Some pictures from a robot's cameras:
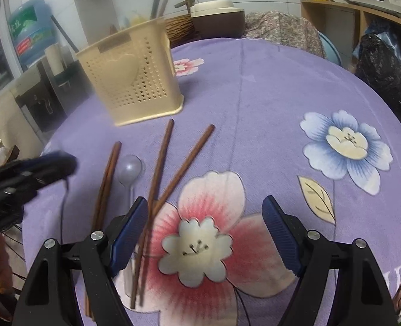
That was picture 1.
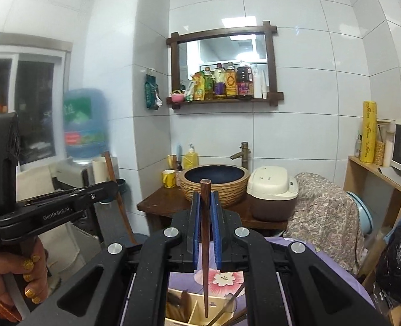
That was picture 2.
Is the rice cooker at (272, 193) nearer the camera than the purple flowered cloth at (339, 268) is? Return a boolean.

False

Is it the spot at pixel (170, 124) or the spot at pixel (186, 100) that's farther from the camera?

spot at pixel (170, 124)

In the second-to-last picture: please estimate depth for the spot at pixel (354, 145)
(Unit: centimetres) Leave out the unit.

16.9

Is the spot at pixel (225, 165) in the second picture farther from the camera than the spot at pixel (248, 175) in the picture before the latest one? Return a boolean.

True

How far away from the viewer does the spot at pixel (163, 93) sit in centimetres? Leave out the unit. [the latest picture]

118.7

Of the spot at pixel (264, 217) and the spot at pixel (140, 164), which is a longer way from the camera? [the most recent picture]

spot at pixel (140, 164)

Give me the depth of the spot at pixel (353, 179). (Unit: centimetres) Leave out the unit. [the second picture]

94.1

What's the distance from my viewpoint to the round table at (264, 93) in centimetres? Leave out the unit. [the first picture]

27.9

